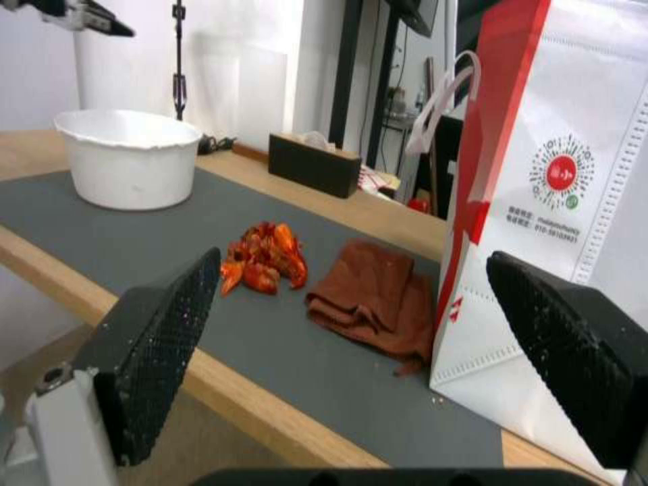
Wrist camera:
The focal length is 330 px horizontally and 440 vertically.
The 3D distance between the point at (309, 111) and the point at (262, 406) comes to 86 cm.
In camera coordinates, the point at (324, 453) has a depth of 27 cm.
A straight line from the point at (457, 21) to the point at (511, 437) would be 124 cm long.
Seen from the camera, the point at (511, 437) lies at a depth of 32 cm.
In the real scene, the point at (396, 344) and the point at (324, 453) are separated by 15 cm, point to point.
